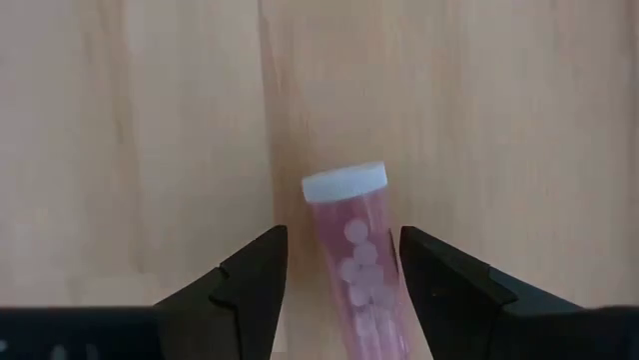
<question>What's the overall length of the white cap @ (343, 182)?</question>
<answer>Around 2.8 cm, longest side.</answer>
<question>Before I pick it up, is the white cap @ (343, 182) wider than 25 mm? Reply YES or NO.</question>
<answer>NO</answer>
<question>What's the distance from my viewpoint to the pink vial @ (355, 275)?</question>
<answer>I'd estimate 11.1 cm.</answer>
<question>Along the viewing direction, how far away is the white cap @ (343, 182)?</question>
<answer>Roughly 10.6 cm.</answer>
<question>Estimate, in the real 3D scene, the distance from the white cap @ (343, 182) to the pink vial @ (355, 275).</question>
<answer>Around 3.3 cm.</answer>
